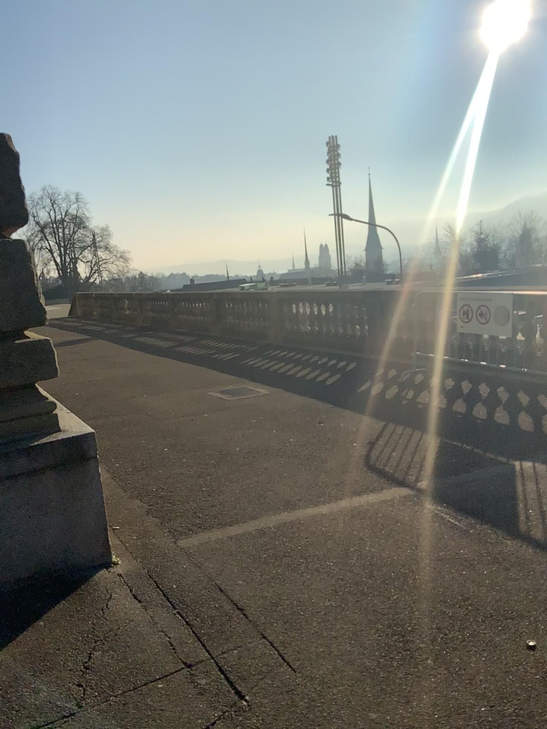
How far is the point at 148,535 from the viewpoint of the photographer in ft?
11.4

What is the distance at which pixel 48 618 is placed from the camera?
2682 mm

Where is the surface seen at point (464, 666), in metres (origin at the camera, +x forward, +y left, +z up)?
(2.24, -0.72, -1.16)

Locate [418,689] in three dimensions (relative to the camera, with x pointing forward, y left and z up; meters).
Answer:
(2.14, -0.52, -1.19)

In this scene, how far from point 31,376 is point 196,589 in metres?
1.34

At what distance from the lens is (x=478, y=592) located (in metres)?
2.72

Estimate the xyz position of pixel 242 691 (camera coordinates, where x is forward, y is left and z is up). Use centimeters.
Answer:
(215, 11, -120)

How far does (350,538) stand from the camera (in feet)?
10.8

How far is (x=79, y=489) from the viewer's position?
3076mm

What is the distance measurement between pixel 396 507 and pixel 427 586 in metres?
0.88

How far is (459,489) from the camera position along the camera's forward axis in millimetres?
4004

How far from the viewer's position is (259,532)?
3412 mm

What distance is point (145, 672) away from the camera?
7.55ft

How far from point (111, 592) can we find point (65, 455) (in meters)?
0.70

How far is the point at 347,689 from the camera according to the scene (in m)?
2.15

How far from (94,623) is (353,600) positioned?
115 centimetres
